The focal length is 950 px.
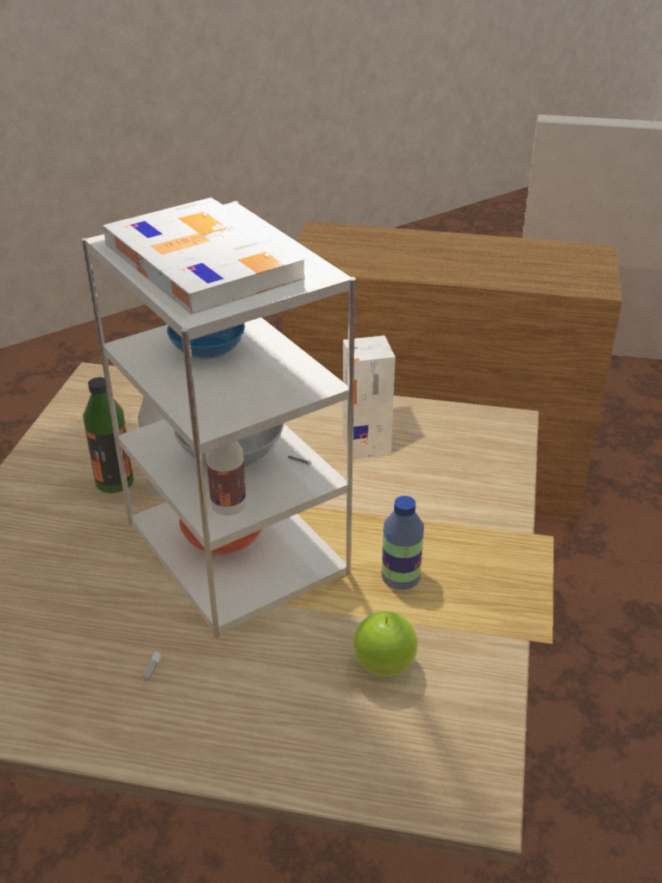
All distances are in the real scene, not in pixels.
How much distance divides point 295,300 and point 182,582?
19.22 inches

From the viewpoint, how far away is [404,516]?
4.312 ft

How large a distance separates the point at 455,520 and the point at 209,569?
0.447 m

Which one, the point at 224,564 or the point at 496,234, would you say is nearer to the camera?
the point at 224,564

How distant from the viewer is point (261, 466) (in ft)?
4.383

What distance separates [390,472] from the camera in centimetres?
159.9

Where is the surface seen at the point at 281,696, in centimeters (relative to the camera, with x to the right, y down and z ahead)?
(-6.3, 32.6, 122.1)

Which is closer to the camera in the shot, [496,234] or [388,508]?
[388,508]

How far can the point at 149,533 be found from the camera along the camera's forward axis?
1.453 meters

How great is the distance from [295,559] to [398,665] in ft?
0.872

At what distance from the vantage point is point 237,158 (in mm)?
3869

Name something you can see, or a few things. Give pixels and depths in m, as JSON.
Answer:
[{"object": "box", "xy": [371, 397], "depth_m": 1.560}]

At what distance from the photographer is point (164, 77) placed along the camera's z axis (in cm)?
351.7

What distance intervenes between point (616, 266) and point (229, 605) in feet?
5.437

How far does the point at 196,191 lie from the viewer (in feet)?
12.573

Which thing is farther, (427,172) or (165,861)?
(427,172)

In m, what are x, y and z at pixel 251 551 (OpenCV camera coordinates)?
(-0.119, 0.164, 1.420)

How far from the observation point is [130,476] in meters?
1.562
